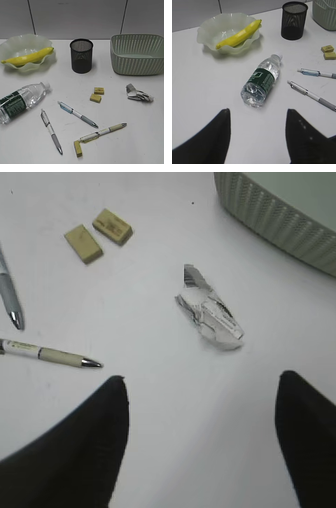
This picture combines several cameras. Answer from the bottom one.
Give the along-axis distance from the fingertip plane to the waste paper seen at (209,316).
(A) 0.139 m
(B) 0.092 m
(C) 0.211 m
C

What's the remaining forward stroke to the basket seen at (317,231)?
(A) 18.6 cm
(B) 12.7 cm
A

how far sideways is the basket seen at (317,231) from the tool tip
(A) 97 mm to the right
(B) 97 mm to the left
A

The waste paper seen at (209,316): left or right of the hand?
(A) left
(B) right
B

